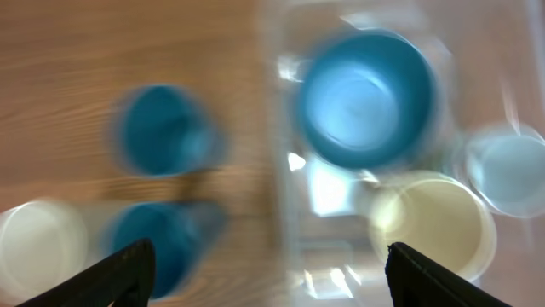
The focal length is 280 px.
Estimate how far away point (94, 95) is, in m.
0.443
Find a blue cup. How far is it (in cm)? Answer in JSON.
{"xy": [366, 103], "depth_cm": 38.1}
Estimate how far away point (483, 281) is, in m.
0.382
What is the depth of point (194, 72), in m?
0.433
